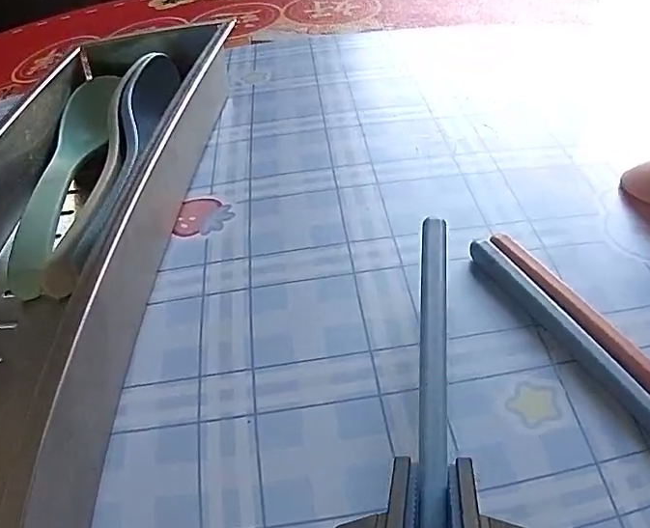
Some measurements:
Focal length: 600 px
Question: How far off is the blue spoon at [145, 95] from whoever took this picture? Answer in inches. Use a full sentence.
Answer: The distance from the camera to the blue spoon at [145, 95] is 10.5 inches.

Question: Is the surface at [250, 219] less than 5.8 inches out from the lens?
Answer: no

Question: Measure the straight-line distance from the pale green spoon at [57, 191] to the table at [290, 259]. Answer in inches. Use a full sentence.
Answer: The actual distance between the pale green spoon at [57, 191] and the table at [290, 259] is close to 4.1 inches.

Question: How far from the camera would you say the table at [290, 259] is? Answer in inches. Tell me briefly.
Answer: The depth of the table at [290, 259] is 8.1 inches.

